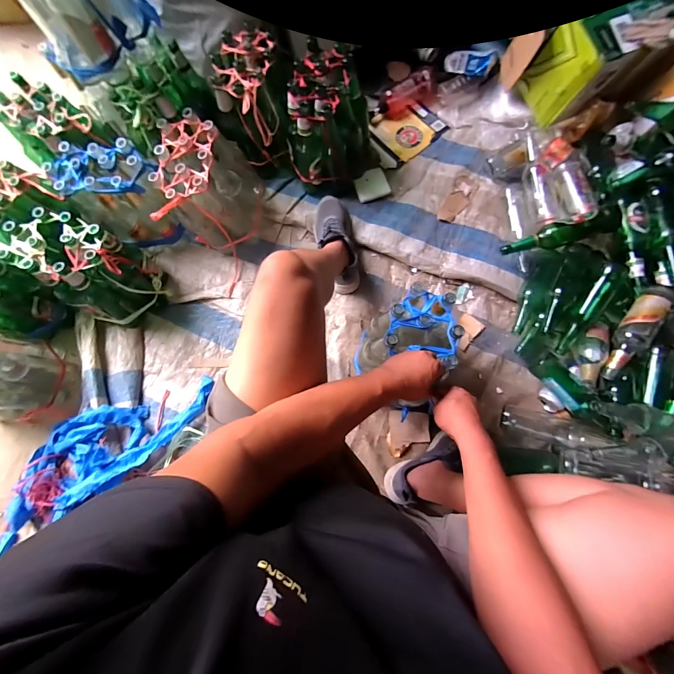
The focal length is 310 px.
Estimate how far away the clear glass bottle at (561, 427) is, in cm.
77.2
